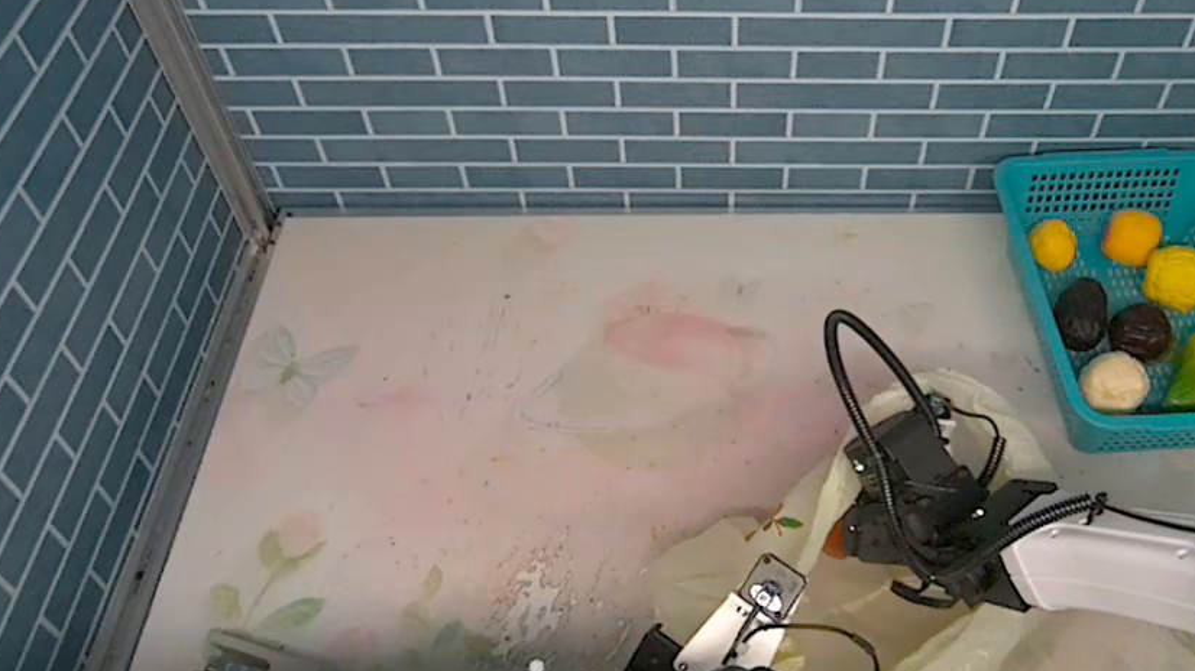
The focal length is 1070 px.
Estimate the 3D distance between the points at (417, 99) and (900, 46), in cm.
51.9
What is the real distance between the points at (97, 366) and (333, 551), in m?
0.27
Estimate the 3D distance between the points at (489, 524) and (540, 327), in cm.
24.0
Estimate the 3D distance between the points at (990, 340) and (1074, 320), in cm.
9.0
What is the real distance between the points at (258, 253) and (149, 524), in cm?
35.8
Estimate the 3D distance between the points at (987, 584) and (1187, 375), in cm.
47.6
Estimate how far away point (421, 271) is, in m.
1.19
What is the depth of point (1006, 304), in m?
1.16
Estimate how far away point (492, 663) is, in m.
0.90
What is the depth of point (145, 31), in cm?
104.8
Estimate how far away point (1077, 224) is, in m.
1.19
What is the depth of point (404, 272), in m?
1.19
